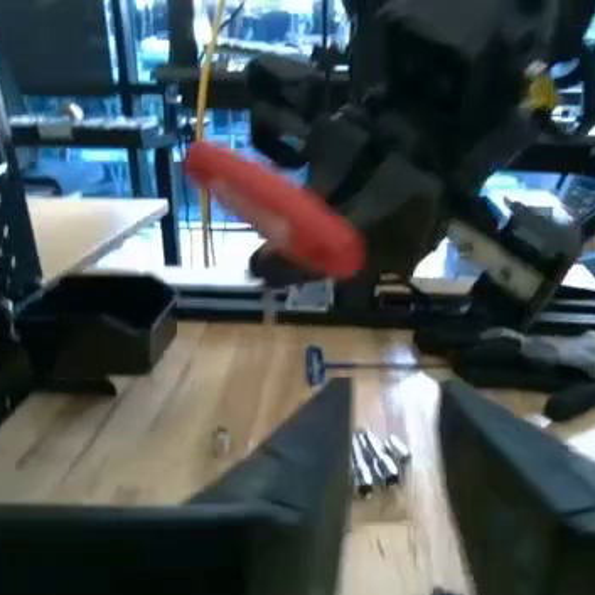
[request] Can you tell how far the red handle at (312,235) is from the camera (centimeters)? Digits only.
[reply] 17.6
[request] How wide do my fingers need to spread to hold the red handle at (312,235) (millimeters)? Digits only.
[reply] 18
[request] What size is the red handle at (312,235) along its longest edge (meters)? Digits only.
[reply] 0.071
